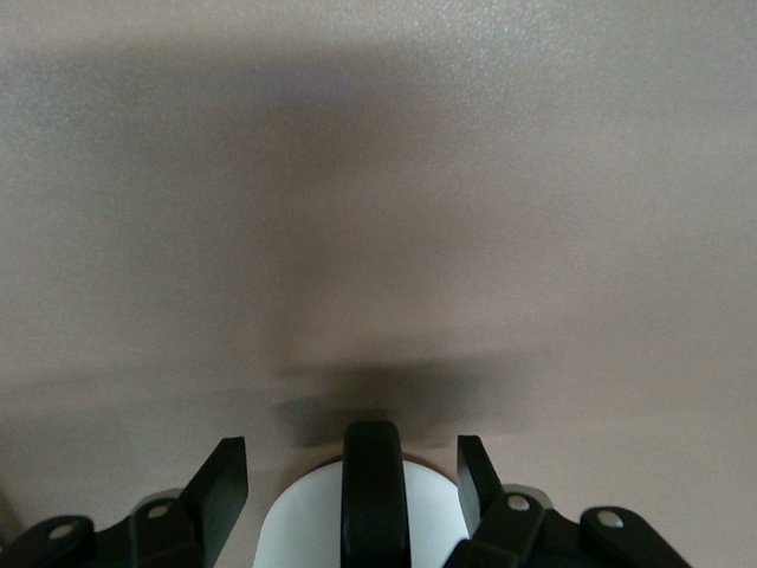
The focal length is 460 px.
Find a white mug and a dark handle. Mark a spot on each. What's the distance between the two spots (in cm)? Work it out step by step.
White mug: at (297, 521), depth ≈ 15.4 cm
Dark handle: at (376, 497), depth ≈ 11.9 cm
Difference in the image plane ≈ 3.7 cm
Depth difference = 15.4 - 11.9 = 3.5 cm
Total distance = √(difference in the image plane² + depth difference²) = √(3.7² + 3.5²) = 5.1 cm
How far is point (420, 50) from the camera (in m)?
0.124
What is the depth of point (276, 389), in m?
0.165
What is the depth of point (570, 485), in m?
0.188
